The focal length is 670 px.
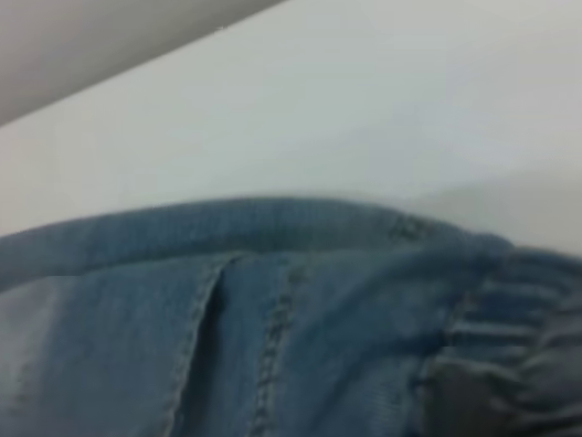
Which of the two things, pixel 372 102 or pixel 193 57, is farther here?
pixel 193 57

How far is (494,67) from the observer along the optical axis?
23.2 cm

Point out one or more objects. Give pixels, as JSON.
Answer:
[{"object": "back pocket", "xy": [106, 365]}]

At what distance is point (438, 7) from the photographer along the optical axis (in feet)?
0.845

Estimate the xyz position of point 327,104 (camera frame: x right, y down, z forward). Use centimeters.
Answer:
(1.5, -4.7, 27.8)

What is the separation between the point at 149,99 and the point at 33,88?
0.199 meters

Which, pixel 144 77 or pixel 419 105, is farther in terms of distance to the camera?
pixel 144 77

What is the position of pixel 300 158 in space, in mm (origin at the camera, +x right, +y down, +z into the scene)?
(4, -25, 277)

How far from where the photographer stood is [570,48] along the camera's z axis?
21.9cm

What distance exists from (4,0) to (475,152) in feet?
1.110

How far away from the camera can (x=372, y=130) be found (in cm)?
25.8

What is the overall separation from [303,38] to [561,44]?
0.388ft

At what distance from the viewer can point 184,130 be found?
0.335 metres

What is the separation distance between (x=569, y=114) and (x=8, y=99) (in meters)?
0.448

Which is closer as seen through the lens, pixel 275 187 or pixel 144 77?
pixel 275 187

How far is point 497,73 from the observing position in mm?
231

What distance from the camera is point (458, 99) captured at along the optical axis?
237 millimetres

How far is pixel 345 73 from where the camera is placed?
277mm
